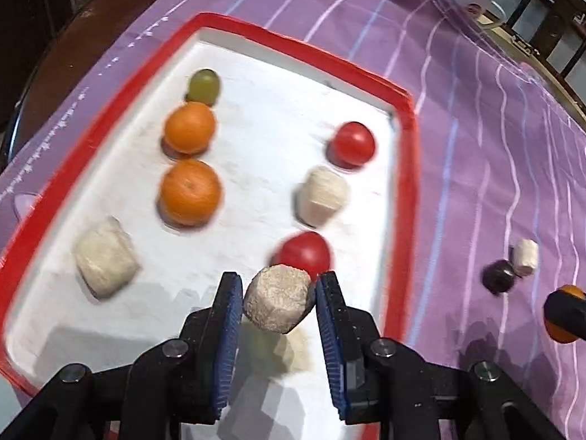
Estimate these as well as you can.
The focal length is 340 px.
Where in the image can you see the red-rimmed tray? (404, 174)
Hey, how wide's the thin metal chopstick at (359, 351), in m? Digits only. no thin metal chopstick in view
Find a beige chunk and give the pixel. (277, 299)
